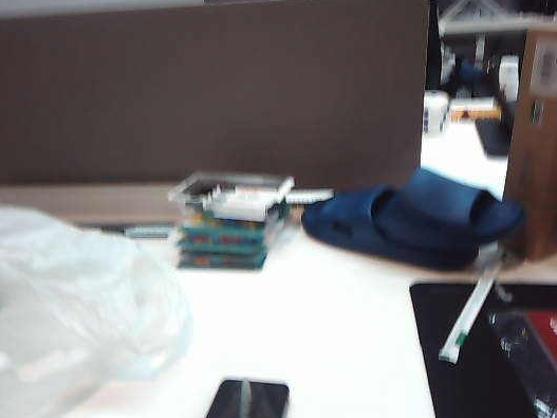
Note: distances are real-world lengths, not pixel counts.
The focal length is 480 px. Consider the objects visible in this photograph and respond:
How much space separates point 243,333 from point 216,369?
6.0 cm

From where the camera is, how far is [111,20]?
0.780 metres

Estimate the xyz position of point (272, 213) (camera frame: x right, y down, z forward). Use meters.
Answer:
(-0.010, 0.006, 0.732)

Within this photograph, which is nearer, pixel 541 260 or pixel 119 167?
pixel 541 260

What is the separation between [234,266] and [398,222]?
24.1 cm

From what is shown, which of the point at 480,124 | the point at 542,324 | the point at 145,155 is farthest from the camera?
the point at 480,124

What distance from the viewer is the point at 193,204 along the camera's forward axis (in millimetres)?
747

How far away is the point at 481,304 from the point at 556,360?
102mm

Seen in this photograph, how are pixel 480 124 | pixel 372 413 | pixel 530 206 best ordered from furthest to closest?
pixel 480 124
pixel 530 206
pixel 372 413

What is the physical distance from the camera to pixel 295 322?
573 millimetres

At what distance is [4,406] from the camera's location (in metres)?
0.453

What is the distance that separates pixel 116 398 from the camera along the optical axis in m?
0.490

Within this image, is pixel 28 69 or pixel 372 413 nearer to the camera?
pixel 372 413

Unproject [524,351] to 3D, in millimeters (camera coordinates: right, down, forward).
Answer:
(253, 147, 490)

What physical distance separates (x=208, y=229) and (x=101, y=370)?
0.846 ft

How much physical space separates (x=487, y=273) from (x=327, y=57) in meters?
0.401

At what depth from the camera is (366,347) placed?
52.4 centimetres

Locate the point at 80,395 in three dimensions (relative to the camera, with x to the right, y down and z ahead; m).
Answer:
(-0.200, 0.189, 0.497)

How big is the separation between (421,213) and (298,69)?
311 millimetres

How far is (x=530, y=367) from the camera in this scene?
1.543ft

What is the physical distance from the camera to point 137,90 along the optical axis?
825mm

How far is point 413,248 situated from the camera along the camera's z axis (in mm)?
649

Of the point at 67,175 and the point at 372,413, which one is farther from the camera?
the point at 67,175
